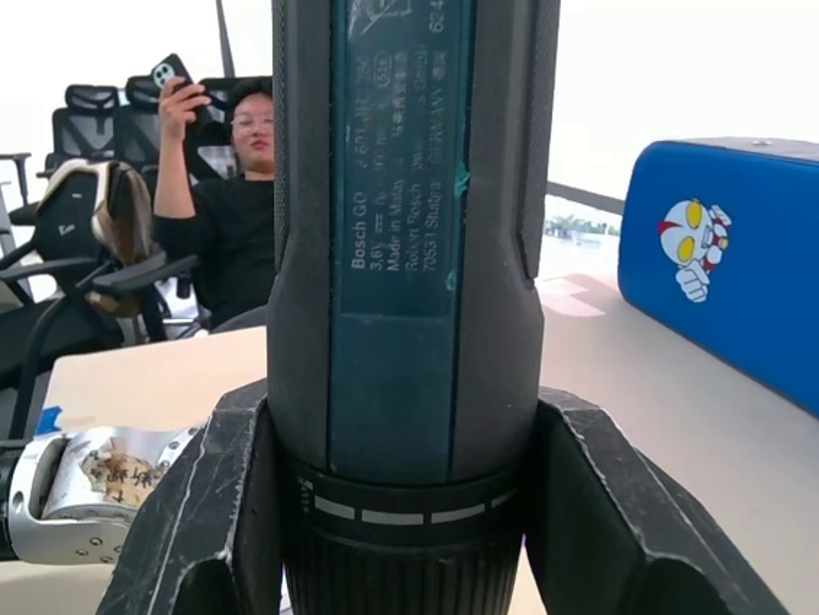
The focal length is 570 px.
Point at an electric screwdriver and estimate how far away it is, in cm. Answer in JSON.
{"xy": [415, 92], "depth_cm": 6.0}
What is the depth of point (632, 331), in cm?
61.6
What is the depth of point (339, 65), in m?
0.062
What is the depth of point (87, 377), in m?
0.561
